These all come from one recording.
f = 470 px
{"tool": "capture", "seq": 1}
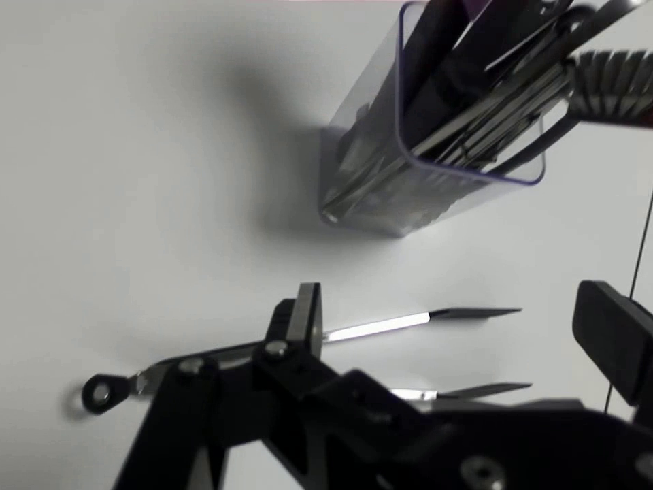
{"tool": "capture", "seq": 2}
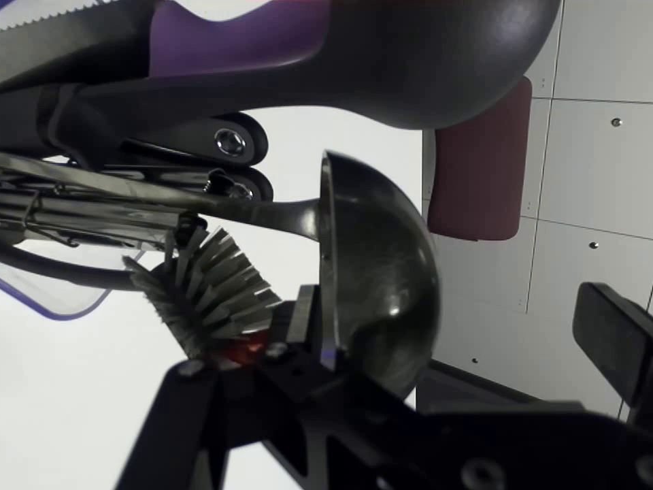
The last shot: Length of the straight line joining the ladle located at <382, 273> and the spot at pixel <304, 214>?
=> Estimated: 0.060 m.
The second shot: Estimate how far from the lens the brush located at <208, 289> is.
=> Roughly 0.182 m.
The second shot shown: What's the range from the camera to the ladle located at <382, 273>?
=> About 0.135 m from the camera.
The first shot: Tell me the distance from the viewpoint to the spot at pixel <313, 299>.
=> I'd estimate 0.145 m.
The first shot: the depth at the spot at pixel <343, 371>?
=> I'd say 0.381 m.
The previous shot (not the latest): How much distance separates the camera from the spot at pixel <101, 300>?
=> Close to 0.338 m.
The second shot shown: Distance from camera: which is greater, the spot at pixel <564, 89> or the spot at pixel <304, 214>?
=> Farther: the spot at pixel <564, 89>
